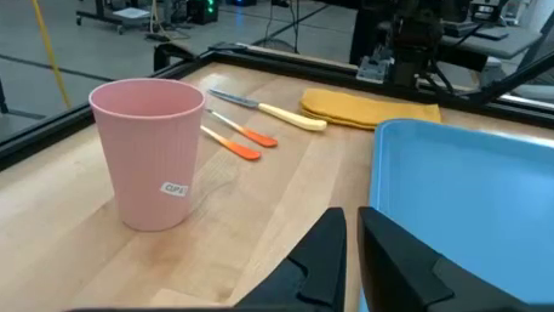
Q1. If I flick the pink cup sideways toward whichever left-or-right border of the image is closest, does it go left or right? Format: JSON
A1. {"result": "left"}

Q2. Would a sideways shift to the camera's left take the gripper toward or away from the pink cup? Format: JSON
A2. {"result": "toward"}

